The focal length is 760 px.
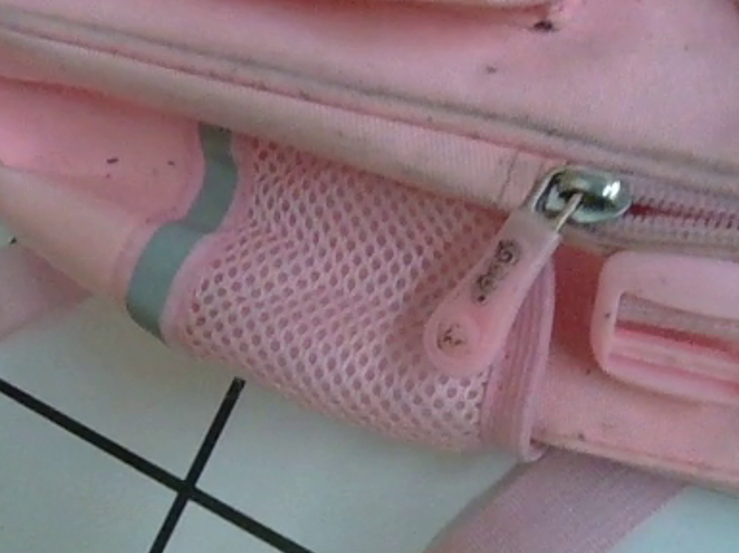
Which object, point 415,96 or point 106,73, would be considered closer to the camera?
point 415,96

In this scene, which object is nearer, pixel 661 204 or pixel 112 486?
pixel 661 204

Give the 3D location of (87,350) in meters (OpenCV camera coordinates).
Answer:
(-0.087, 0.023, 0.229)

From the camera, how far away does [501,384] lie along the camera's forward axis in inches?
5.61

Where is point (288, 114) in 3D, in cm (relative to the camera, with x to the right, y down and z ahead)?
(-1.5, -3.0, 14.5)

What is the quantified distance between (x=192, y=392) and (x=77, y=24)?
0.330ft

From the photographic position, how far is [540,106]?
0.13 meters

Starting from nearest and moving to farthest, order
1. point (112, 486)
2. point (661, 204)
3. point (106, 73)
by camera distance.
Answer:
point (661, 204)
point (106, 73)
point (112, 486)

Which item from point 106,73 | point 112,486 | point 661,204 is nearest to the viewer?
point 661,204

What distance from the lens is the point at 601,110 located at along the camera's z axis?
0.426ft

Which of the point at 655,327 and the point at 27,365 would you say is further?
the point at 27,365

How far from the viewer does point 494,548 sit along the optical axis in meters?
0.18

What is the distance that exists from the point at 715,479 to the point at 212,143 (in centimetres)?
12.5

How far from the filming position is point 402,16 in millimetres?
144

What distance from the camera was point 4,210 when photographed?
16.4 centimetres

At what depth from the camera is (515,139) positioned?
13.3 centimetres

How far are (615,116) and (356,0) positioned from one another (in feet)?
0.18

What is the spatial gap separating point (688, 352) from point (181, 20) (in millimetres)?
119

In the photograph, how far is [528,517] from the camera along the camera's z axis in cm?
17.8

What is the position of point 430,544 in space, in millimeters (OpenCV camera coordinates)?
(15, 66, 182)

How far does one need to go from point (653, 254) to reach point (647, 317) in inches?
0.52

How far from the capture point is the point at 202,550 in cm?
19.7

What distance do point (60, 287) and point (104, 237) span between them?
9.4cm
